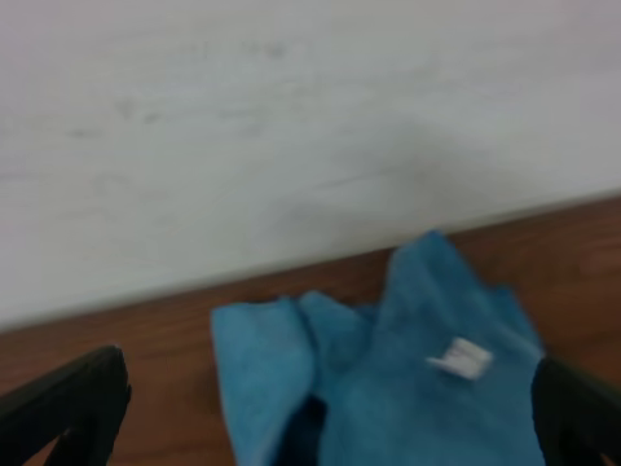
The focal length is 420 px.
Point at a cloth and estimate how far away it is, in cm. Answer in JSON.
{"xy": [338, 399], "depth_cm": 23.4}
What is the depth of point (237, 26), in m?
0.218
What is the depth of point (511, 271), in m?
0.316
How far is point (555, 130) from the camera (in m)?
0.304
